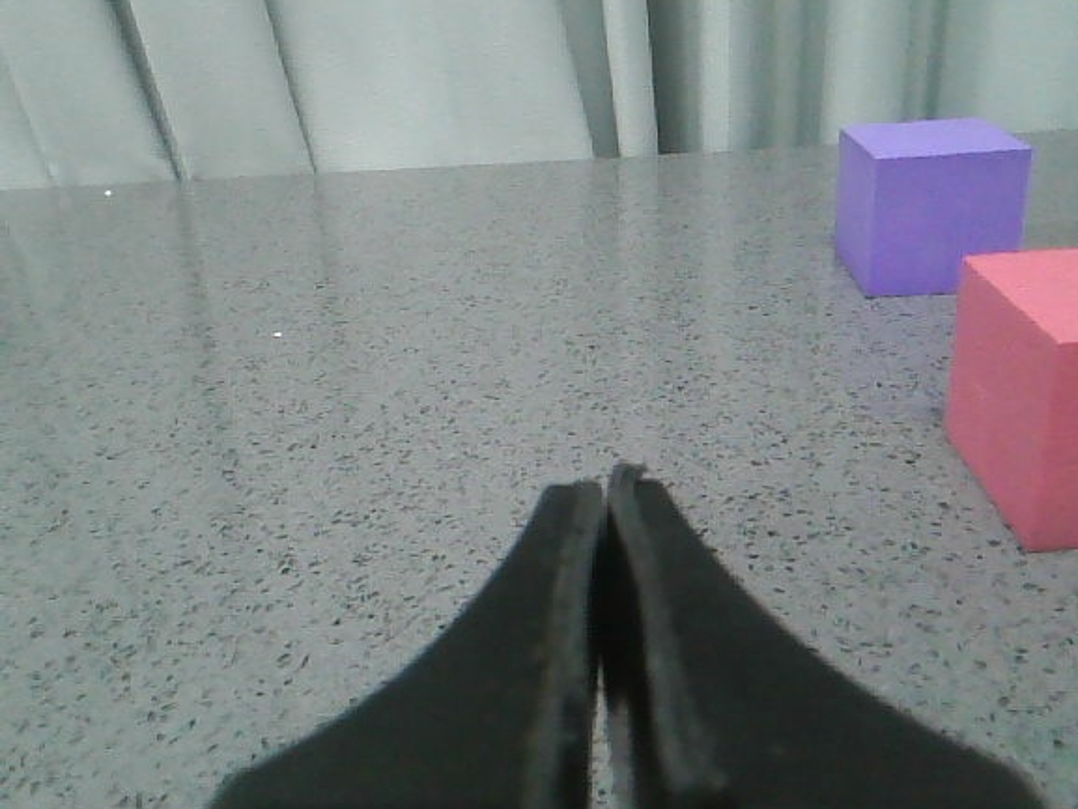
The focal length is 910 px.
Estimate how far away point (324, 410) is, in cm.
32.4
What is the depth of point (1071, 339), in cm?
20.9
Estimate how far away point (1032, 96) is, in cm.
62.3
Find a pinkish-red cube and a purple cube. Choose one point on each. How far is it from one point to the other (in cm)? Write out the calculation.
Pinkish-red cube: pixel (1073, 370), depth ≈ 21.1 cm
Purple cube: pixel (931, 191), depth ≈ 36.3 cm
Offset across the image ≈ 6.7 cm
Depth offset = 36.3 − 21.1 = 15.2 cm
Distance = √(offset across the image² + depth offset²) = √(6.7² + 15.2²) = 16.6 cm
